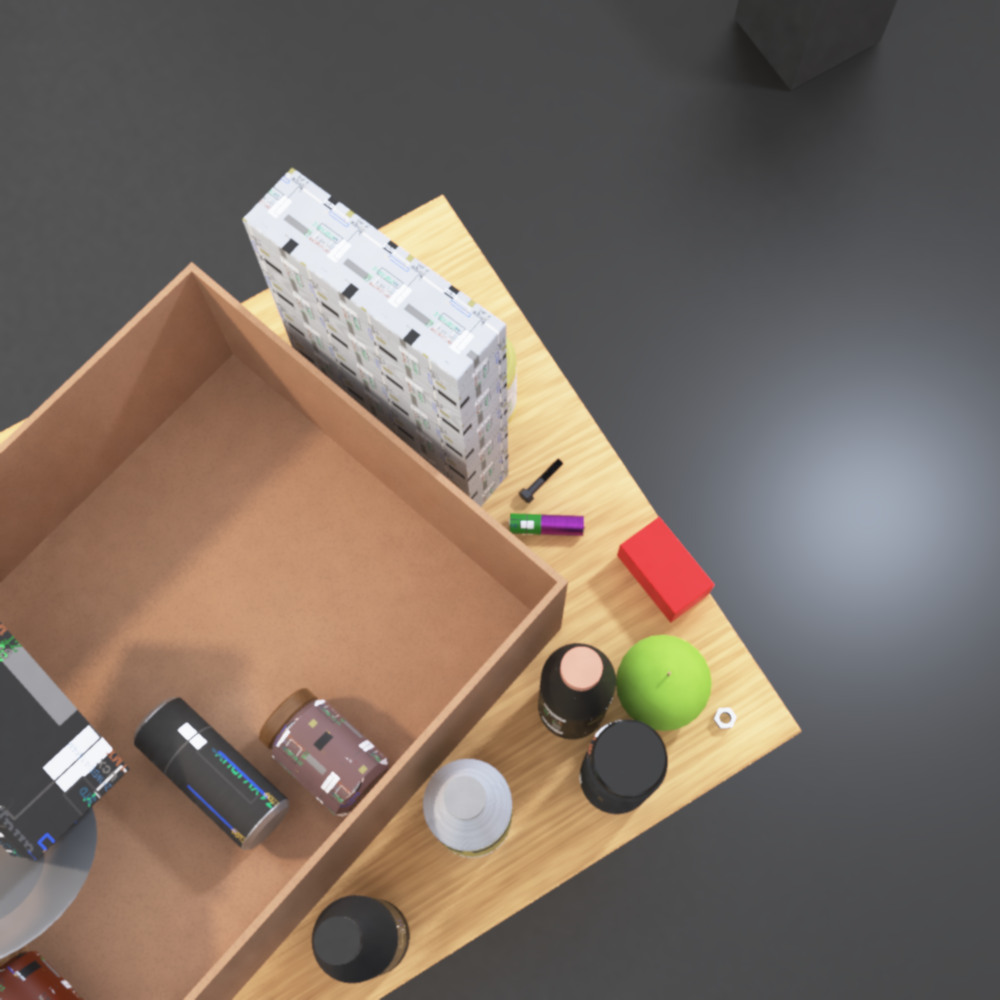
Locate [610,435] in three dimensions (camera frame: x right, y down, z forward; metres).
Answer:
(0.167, -0.098, 2.047)

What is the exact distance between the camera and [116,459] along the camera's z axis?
1.204 metres

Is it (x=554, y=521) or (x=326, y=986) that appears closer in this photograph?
(x=326, y=986)

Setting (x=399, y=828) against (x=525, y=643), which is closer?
(x=525, y=643)

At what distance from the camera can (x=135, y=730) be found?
1.102 meters

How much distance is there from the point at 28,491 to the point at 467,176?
1230 mm

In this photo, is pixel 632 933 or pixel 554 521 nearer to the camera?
pixel 554 521

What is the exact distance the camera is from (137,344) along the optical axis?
1.098 meters

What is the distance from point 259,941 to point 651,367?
50.40 inches

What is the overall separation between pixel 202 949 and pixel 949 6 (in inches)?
76.62

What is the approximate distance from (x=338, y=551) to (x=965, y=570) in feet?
3.743

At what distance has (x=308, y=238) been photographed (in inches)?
36.55

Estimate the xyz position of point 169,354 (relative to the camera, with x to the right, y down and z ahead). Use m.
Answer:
(-0.281, -0.124, 1.152)

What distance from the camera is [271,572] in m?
1.185

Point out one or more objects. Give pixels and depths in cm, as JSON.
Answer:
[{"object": "bottle", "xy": [575, 690], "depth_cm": 99.5}, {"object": "jar", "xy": [623, 766], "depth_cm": 99.2}]

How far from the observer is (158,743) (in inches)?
42.96

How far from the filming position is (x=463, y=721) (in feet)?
3.505

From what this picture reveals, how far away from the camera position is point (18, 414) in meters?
2.068
